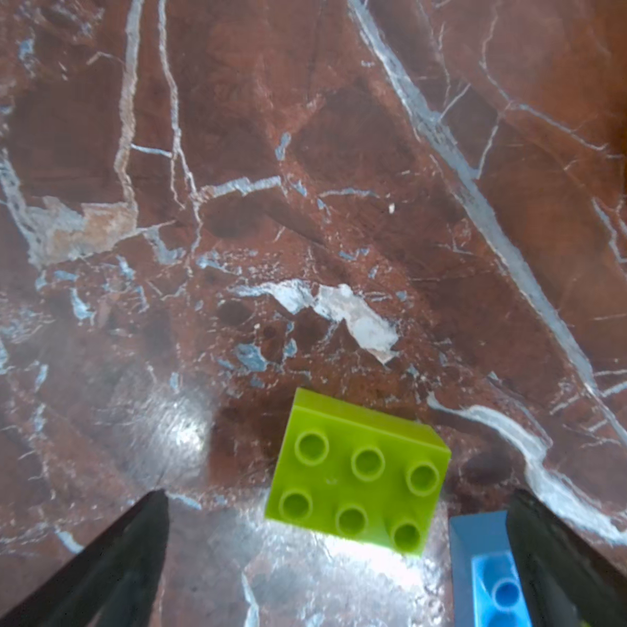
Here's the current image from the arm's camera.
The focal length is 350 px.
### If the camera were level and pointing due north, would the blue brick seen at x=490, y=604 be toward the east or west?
east

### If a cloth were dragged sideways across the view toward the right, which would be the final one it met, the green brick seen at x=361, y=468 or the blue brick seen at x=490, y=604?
the blue brick

